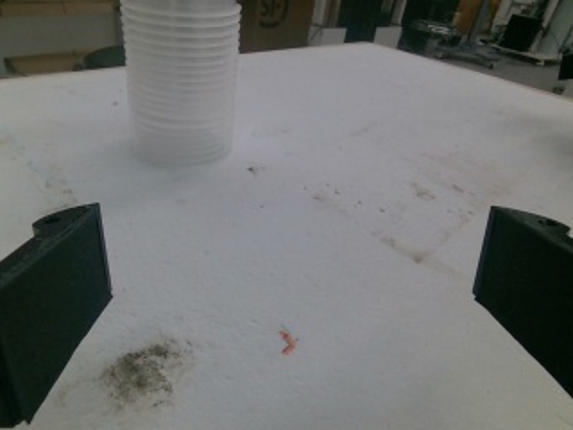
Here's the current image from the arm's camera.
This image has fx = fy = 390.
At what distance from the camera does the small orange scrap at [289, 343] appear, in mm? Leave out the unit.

154

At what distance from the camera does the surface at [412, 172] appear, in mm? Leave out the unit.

297

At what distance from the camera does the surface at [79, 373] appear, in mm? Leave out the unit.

128

